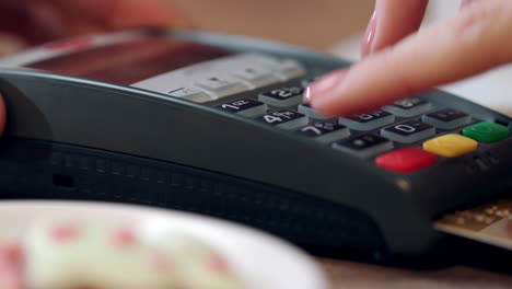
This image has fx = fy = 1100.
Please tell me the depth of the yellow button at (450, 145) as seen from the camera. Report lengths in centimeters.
29 cm
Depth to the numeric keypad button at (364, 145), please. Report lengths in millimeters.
280 mm
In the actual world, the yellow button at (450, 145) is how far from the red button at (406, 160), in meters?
0.02 m
